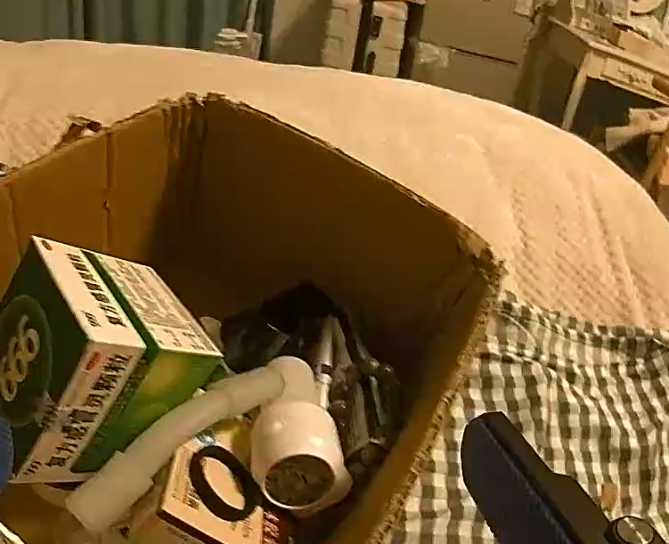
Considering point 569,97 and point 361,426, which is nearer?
point 361,426

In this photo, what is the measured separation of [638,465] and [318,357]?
0.958 ft

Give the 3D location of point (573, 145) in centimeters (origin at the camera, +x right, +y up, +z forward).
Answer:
(30.6, 15.4, 63.3)

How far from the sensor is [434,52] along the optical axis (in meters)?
1.80

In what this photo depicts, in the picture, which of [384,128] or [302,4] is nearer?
[384,128]

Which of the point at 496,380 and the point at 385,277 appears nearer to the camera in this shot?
the point at 385,277

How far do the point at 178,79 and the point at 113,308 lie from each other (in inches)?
17.52

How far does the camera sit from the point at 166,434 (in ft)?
0.74

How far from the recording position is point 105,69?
58.4cm

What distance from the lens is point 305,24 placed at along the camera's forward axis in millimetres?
2107

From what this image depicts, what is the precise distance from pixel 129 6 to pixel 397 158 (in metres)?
2.06

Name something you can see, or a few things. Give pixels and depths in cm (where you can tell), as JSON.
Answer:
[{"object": "open cardboard box", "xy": [44, 219], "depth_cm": 26.8}, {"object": "black ring", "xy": [222, 495]}, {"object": "checked cloth", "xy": [569, 433], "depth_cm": 39.6}]

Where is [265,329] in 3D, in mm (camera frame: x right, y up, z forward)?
(-39, -33, 313)

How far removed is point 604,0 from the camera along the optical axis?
1.85m

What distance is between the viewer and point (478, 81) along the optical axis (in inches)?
73.91

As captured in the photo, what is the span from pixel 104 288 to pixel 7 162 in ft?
1.02

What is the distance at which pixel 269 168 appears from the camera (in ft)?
1.13

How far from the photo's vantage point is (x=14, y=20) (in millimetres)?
1590
